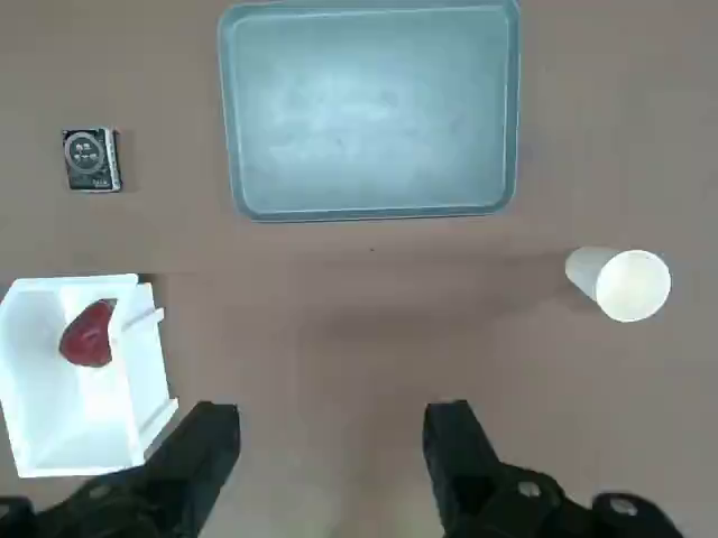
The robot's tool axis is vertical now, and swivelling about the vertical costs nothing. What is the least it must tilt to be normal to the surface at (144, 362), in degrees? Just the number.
86
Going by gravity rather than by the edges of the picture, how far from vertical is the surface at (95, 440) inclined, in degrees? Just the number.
4
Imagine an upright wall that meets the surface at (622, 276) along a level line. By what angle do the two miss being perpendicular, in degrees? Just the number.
3
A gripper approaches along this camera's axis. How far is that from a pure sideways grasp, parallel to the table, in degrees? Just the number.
78
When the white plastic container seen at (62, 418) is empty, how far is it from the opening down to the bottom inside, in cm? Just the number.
10.6
